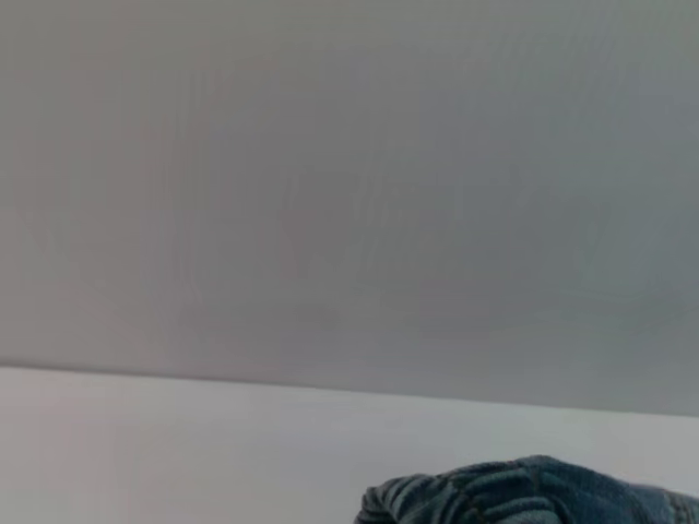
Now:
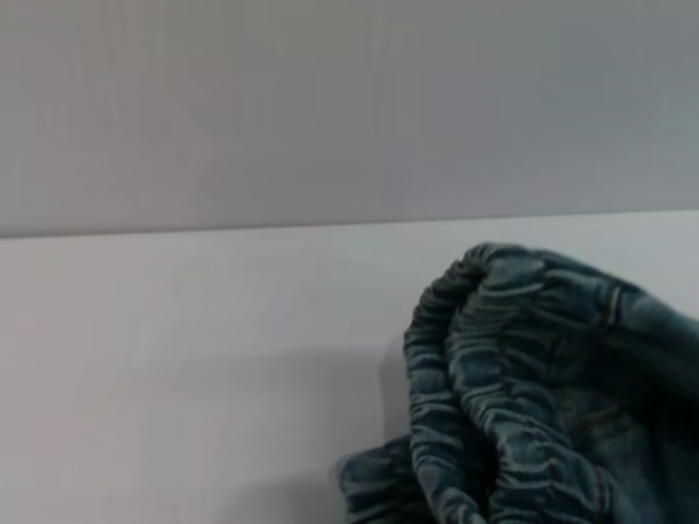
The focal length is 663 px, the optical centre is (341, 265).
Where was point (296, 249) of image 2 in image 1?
[269, 397]
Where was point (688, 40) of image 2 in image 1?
[551, 289]
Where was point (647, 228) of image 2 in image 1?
[529, 412]
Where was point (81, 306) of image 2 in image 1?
[104, 424]
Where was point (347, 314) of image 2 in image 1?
[301, 452]
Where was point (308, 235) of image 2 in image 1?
[279, 387]
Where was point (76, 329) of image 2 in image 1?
[100, 441]
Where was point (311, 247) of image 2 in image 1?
[281, 397]
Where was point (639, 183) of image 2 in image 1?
[524, 378]
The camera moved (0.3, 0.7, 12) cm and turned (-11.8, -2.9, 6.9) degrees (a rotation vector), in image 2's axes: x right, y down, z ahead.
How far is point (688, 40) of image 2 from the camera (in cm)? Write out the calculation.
Match in image 1: (551, 289)
Lens distortion: small
Corrected for the turn = (551, 289) rotated by (11.8, 2.9, -6.9) degrees = (586, 122)
Disparity in x = 586 - 688 = -102 px
Pixels from centre = 586 - 341 = 245 px
Depth = (focal length × move right - pixels from centre × move ahead) / disparity = (663 × 0.3 - 245 × 12) / (-102) = (198.9 - 2940) / (-102) = -2741.1 / (-102) = 26.9 cm
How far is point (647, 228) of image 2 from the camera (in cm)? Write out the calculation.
Match in image 1: (529, 412)
Lens distortion: small
Corrected for the turn = (529, 412) rotated by (11.8, 2.9, -6.9) degrees = (570, 249)
Disparity in x = 570 - 647 = -77 px
Pixels from centre = 570 - 341 = 229 px
Depth = (focal length × move right - pixels from centre × move ahead) / disparity = (663 × 0.3 - 229 × 12) / (-77) = (198.9 - 2748) / (-77) = -2549.1 / (-77) = 33.1 cm
